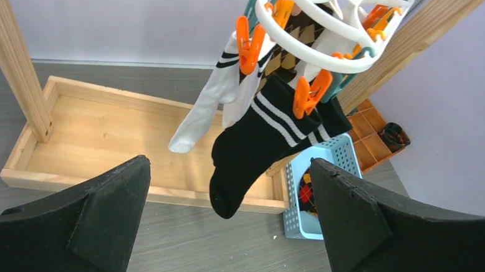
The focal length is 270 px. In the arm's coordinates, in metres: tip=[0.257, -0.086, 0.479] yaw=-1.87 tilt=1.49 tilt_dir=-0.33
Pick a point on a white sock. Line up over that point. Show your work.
White sock: pixel (219, 89)
Spot straight below the gripper: (150, 268)
Error right in the image ≈ 0.028 m
Error up in the image ≈ 0.170 m
Image right, in the arm's axes = (cos(yaw), sin(yaw)) = (cos(-1.87), sin(-1.87)) = (-0.295, -0.956)
Image up, in the arm's axes = (-sin(yaw), cos(yaw)) = (0.956, -0.295)
Move = error right × image right + error up × image up = 0.028 × (-0.295, -0.956) + 0.170 × (0.956, -0.295) = (0.154, -0.077) m
New position = tip + move = (0.257, -0.086) + (0.154, -0.077) = (0.411, -0.163) m
Distance to move = √(0.154² + (-0.077)²) = 0.172 m
Lined up before moving (within 0.02 m)? 0.172 ≥ 0.02, so no
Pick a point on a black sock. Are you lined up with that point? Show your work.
Black sock: pixel (252, 142)
Spot straight below the gripper: (150, 268)
Error right in the image ≈ 0.077 m
Error up in the image ≈ 0.106 m
Image right, in the arm's axes = (cos(yaw), sin(yaw)) = (cos(-1.87), sin(-1.87)) = (-0.295, -0.956)
Image up, in the arm's axes = (-sin(yaw), cos(yaw)) = (0.956, -0.295)
Move = error right × image right + error up × image up = 0.077 × (-0.295, -0.956) + 0.106 × (0.956, -0.295) = (0.079, -0.105) m
New position = tip + move = (0.257, -0.086) + (0.079, -0.105) = (0.336, -0.191) m
Distance to move = √(0.079² + (-0.105)²) = 0.131 m
Lined up (within 0.02 m)? 0.131 ≥ 0.02, so no
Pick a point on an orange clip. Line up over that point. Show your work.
Orange clip: pixel (310, 93)
Spot straight below the gripper: (150, 268)
Error right in the image ≈ 0.084 m
Error up in the image ≈ 0.094 m
Image right, in the arm's axes = (cos(yaw), sin(yaw)) = (cos(-1.87), sin(-1.87)) = (-0.295, -0.956)
Image up, in the arm's axes = (-sin(yaw), cos(yaw)) = (0.956, -0.295)
Move = error right × image right + error up × image up = 0.084 × (-0.295, -0.956) + 0.094 × (0.956, -0.295) = (0.065, -0.108) m
New position = tip + move = (0.257, -0.086) + (0.065, -0.108) = (0.322, -0.194) m
Distance to move = √(0.065² + (-0.108)²) = 0.126 m
Lined up before moving (within 0.02 m)? 0.126 ≥ 0.02, so no
